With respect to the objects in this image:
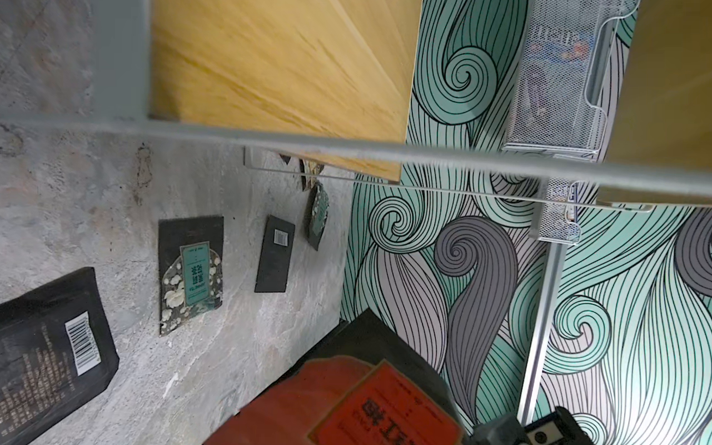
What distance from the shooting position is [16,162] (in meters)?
0.20

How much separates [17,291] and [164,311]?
108mm

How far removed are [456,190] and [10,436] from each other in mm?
716

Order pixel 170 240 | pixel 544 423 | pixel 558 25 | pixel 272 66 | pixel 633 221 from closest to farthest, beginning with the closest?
pixel 272 66 → pixel 544 423 → pixel 170 240 → pixel 558 25 → pixel 633 221

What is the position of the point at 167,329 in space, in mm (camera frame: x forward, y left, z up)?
(302, 156, -84)

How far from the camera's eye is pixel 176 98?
0.266ft

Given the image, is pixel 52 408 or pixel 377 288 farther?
pixel 377 288

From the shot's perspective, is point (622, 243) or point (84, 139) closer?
point (84, 139)

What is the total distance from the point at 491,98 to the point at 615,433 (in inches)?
27.07

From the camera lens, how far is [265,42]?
4.41 inches

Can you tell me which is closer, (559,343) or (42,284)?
(42,284)

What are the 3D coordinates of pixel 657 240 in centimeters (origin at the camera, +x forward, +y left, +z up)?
(70.6, -56.9, -3.4)

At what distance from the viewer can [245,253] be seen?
0.41 metres

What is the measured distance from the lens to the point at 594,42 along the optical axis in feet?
2.19

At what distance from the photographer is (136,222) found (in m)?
0.27

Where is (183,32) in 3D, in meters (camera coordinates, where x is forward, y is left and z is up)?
(0.082, 0.035, 0.036)

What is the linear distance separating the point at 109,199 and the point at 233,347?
21.4cm

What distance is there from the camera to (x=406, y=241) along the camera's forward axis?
0.82 meters

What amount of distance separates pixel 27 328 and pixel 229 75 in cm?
19.9

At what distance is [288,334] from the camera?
54.0cm

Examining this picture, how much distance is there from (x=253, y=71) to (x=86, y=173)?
185mm

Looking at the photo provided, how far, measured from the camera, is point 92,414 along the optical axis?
24.4 centimetres

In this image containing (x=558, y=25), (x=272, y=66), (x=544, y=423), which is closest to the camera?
(x=272, y=66)
